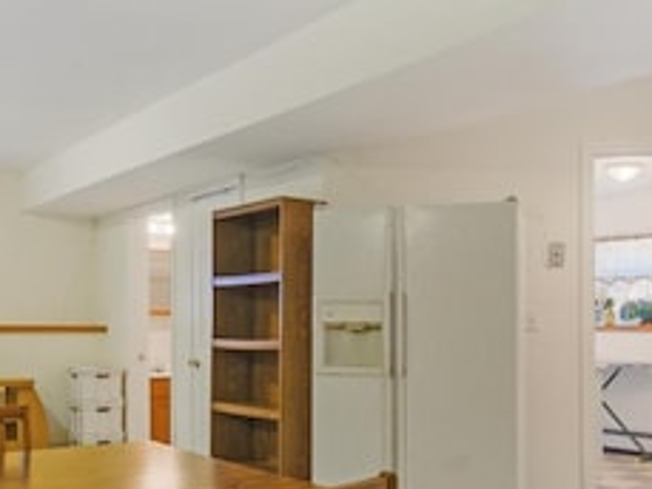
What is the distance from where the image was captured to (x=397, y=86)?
3.18 m

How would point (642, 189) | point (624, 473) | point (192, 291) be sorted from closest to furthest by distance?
point (192, 291)
point (624, 473)
point (642, 189)

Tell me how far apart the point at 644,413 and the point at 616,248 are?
160 cm

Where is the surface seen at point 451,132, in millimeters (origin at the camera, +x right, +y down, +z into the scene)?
(649, -565, 4374)

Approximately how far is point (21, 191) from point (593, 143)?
4.43 metres

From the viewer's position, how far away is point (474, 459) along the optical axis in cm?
352

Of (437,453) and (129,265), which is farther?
(129,265)

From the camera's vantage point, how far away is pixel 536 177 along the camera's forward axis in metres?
4.33

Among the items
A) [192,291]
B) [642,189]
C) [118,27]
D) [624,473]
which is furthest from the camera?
[642,189]

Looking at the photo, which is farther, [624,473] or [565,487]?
[624,473]

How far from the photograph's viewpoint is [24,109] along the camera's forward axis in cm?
476

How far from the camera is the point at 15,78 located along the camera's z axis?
4.18 meters

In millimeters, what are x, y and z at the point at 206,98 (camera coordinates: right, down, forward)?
(-596, -706, 4157)

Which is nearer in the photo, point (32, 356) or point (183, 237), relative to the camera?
point (183, 237)

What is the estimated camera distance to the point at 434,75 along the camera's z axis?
9.92 ft

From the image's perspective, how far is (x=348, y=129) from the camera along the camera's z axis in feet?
12.5

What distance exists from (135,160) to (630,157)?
2.72 meters

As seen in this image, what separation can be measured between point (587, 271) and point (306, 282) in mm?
1460

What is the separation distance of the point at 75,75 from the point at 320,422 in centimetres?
208

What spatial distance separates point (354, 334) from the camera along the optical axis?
382 centimetres

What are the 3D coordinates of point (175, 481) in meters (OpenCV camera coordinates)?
(-0.41, 0.65, 2.15)

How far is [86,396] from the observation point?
20.4 feet

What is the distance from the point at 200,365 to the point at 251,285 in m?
0.81
